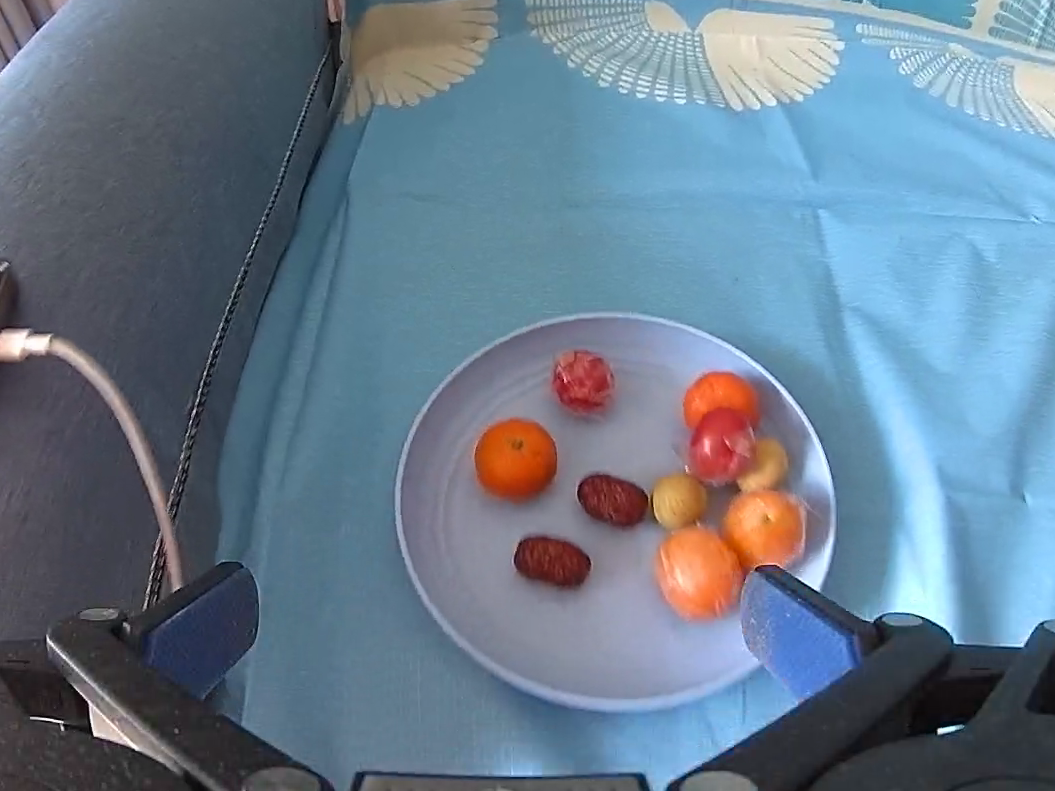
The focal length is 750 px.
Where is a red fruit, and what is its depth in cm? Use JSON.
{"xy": [723, 438], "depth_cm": 31.7}
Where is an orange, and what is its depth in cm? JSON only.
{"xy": [517, 461], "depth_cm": 32.9}
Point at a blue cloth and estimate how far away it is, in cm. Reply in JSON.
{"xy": [1017, 334], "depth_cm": 38.2}
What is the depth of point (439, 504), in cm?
33.3
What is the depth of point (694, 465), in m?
0.327
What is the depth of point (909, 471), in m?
0.339
